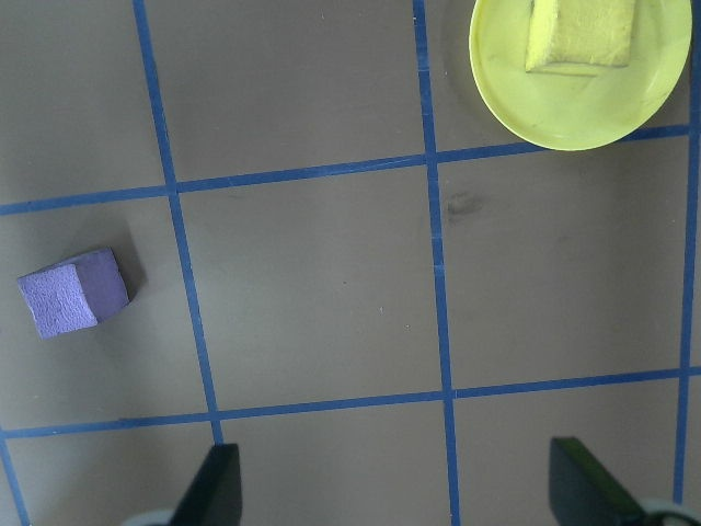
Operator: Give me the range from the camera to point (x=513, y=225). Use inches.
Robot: Depth: 18.9 inches.
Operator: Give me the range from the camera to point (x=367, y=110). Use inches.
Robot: Depth: 18.0 inches.
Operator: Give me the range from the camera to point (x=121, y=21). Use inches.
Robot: Depth: 17.5 inches.
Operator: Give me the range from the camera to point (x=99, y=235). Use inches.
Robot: Depth: 19.3 inches.
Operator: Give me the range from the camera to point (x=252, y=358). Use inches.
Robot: Depth: 20.4 inches.
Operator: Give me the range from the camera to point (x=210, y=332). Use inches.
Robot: Depth: 20.2 inches.
